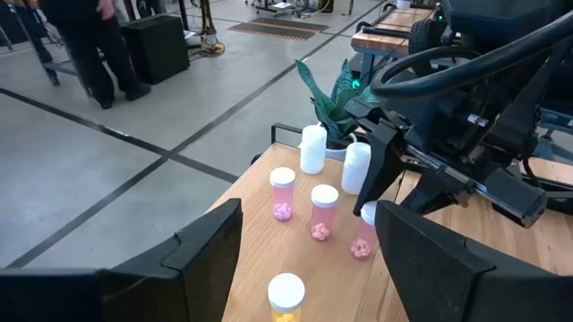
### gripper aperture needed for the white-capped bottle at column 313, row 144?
Around 1.3 inches across.

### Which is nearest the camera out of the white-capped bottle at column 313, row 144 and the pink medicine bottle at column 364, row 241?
The pink medicine bottle is nearer the lens.

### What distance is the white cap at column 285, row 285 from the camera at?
Roughly 8.2 inches from the viewpoint.

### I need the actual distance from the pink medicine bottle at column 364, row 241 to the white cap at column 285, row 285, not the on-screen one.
Just about 4.9 inches.

